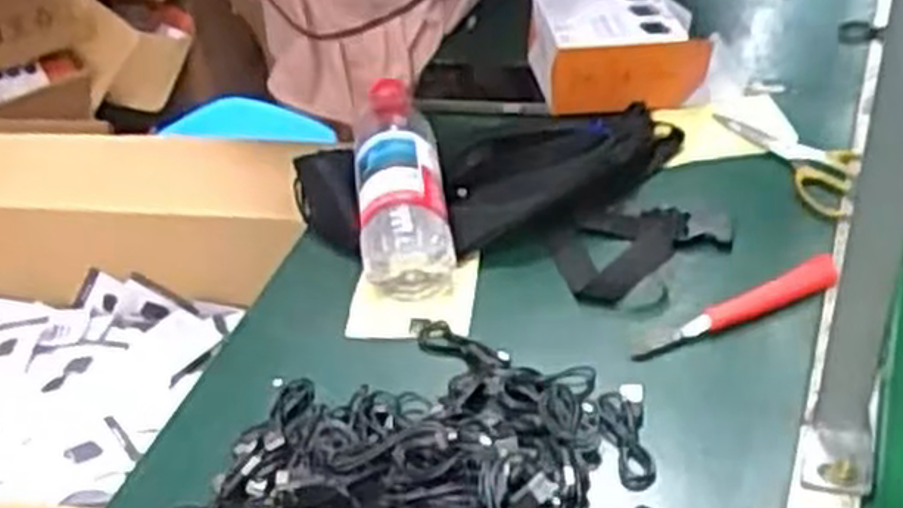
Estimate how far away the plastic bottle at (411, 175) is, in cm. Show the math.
Edges: (377, 79), (415, 299)
Physical size across the view ~ 17.0 cm
Size in pixels = sqrt((415 - 377)**2 + (299 - 79)**2) = 223 px
Focal length ~ 1090 px
Distance from the camera = focal length * physical size / size in pixels = 1090 * 17.0 / 223 = 83.1 cm
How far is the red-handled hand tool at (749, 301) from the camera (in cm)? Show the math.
Edges: (639, 360), (836, 263)
Physical size across the view ~ 15.0 cm
Size in pixels = sqrt((836 - 639)**2 + (360 - 263)**2) = 220 px
Distance from the camera = focal length * physical size / size in pixels = 1090 * 15.0 / 220 = 74.3 cm
